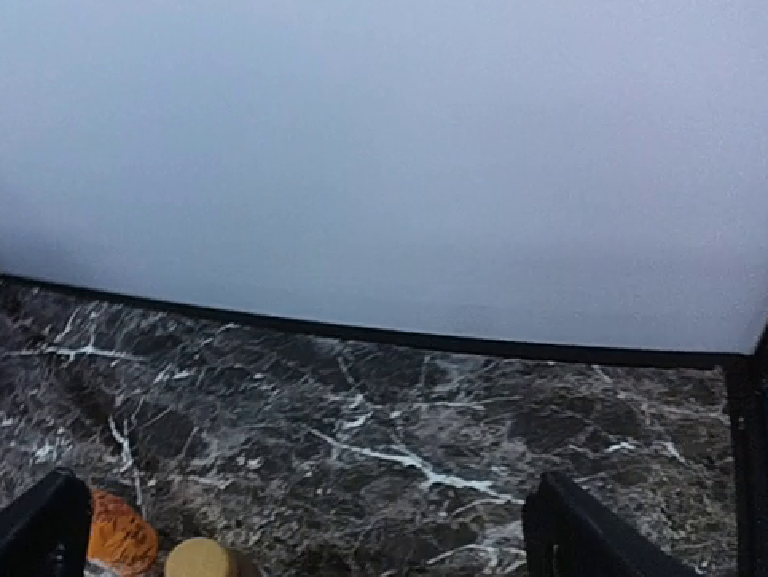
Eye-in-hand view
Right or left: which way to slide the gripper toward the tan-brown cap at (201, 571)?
The answer is left.

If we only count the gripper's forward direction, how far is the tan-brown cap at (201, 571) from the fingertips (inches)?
Close to 3.5 inches.

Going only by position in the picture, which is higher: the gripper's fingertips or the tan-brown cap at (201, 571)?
The gripper's fingertips are higher in the picture.

